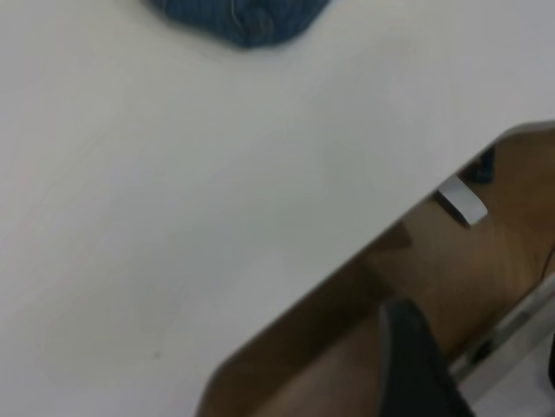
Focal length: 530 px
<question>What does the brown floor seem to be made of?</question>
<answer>The floor looks like it is made of wood or a wood-like material.</answer>
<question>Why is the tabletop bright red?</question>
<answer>The tabletop isn't red; it is white.</answer>
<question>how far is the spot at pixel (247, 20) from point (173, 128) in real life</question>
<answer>Around 128mm, point to point.</answer>
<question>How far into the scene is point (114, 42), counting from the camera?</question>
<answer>Somewhere near 521mm.</answer>
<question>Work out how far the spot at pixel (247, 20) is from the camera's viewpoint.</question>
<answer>Its depth is about 505mm.</answer>
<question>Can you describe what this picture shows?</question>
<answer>A blurry view of a large white tabletop with a dark blue item at its top edge, and a brown floor to the lower right with a small whitish object and some dark items on it.</answer>
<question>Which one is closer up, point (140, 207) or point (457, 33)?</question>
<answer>Point (140, 207).</answer>
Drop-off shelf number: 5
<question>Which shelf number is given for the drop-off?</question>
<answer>The drop-off shelf number is 5.</answer>
